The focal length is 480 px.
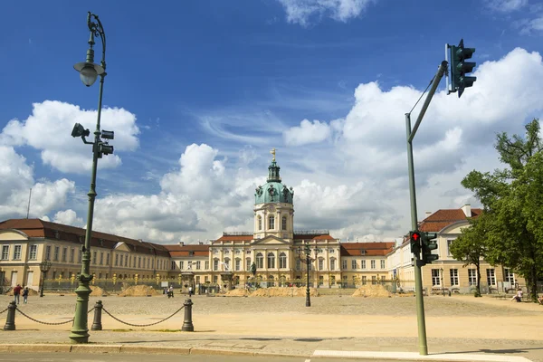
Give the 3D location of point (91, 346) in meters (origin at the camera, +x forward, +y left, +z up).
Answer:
(13.01, 4.90, -4.51)

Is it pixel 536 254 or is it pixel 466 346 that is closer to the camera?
pixel 466 346

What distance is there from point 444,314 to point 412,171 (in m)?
18.8

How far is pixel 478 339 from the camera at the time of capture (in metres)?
15.9

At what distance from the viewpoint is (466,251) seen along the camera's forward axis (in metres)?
50.1

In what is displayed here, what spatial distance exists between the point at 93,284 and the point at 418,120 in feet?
198

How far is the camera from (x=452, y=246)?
177ft

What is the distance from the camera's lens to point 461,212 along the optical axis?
73562 millimetres

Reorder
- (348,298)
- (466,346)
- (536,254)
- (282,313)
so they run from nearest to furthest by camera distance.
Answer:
(466,346)
(282,313)
(536,254)
(348,298)

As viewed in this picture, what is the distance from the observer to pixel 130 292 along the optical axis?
56781mm

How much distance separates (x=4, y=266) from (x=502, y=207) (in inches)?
2767

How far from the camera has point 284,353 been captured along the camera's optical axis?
12.6 meters

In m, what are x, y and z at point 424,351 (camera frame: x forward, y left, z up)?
(12.20, -3.92, -4.36)

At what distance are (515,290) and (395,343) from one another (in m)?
48.4

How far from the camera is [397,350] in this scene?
43.1 feet

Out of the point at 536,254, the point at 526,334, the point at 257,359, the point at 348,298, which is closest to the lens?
the point at 257,359

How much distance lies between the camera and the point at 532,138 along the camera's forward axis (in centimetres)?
4022

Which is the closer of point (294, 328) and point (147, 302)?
point (294, 328)

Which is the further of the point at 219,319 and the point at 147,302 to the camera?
the point at 147,302

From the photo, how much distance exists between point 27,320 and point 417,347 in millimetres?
19327

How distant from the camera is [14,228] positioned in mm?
75250

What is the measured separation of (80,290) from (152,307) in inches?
924

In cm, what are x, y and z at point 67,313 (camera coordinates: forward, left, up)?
(3092, 1323, -860)
